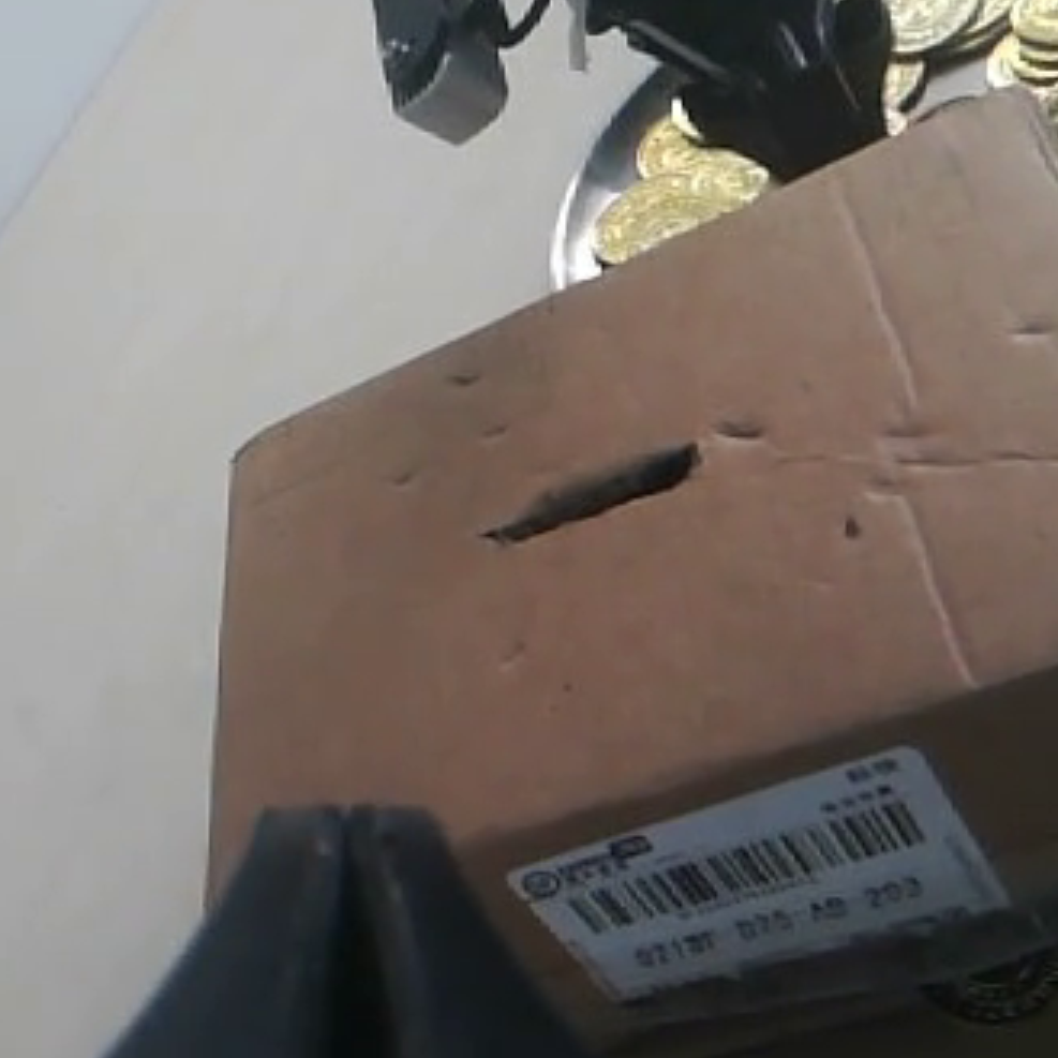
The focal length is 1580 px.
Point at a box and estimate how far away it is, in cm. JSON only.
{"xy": [811, 602], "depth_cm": 27.1}
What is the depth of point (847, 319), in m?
0.31
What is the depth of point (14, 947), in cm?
49.0
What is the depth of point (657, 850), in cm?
27.5
